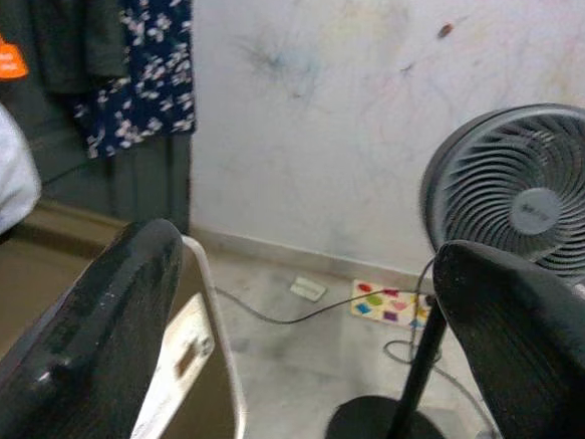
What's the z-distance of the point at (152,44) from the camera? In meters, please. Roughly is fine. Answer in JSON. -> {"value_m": 0.92}
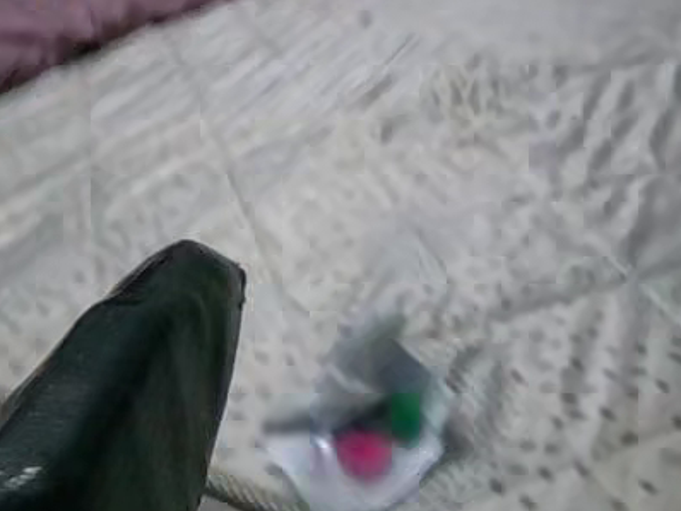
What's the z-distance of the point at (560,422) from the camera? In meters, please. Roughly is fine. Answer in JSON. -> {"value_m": 0.31}
